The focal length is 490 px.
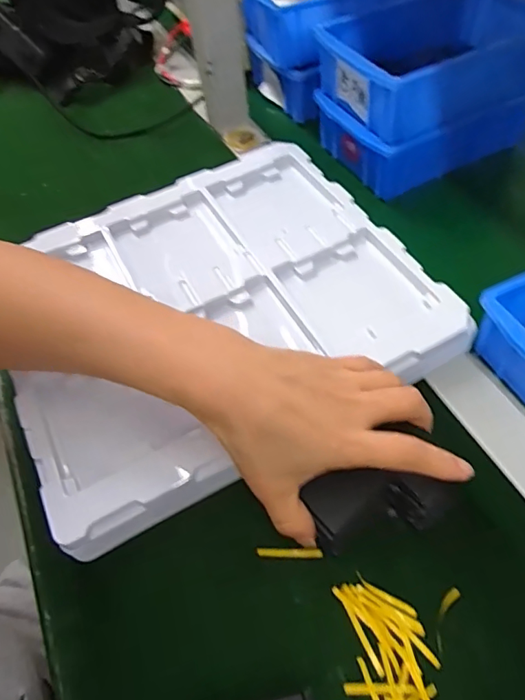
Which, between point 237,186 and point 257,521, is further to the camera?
point 237,186

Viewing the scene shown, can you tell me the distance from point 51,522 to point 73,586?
0.047m

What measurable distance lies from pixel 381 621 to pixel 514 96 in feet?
1.545

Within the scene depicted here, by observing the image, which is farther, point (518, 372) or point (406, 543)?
point (518, 372)

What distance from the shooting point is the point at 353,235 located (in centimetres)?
42.5

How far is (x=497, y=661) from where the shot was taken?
271mm

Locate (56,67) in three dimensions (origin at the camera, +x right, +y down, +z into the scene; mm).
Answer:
(-295, -407, 702)

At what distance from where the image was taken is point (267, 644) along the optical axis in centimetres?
28.5

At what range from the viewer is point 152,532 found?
0.324 m

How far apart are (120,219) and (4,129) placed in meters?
0.297

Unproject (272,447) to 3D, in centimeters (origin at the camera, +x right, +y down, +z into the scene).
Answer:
(0.5, 5.2, 26.5)

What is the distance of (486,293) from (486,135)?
0.783ft

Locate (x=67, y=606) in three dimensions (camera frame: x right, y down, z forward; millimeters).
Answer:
(-118, 156, 302)

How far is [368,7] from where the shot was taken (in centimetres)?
48.3

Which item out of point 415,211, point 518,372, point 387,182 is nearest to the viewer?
point 518,372

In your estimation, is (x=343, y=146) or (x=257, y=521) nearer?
(x=257, y=521)

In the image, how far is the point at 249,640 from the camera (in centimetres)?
28.6

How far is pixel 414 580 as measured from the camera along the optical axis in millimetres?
300

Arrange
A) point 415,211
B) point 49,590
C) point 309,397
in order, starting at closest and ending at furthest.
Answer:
point 309,397 → point 49,590 → point 415,211

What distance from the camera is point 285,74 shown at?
0.544 m

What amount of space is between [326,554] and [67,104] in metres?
0.650

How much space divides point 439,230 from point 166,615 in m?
0.489

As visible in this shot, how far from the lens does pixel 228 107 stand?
59.8 centimetres
